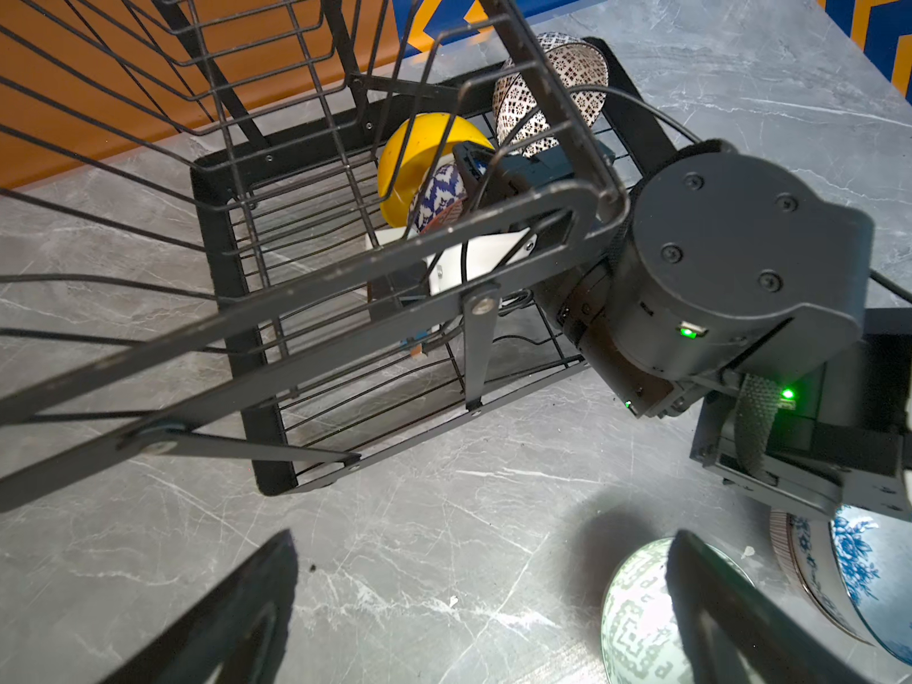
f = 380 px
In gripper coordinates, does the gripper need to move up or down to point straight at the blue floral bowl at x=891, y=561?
Down.

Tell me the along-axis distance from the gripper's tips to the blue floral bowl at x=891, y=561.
12.0 cm.

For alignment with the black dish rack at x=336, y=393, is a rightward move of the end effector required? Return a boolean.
False

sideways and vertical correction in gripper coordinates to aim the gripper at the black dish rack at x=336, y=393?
Left 12.9 cm, then down 11.0 cm.

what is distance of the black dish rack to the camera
34.4 cm.

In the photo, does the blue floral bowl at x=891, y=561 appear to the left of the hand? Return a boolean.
False

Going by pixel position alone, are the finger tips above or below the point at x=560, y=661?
Above.

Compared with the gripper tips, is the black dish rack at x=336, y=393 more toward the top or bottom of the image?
Top.

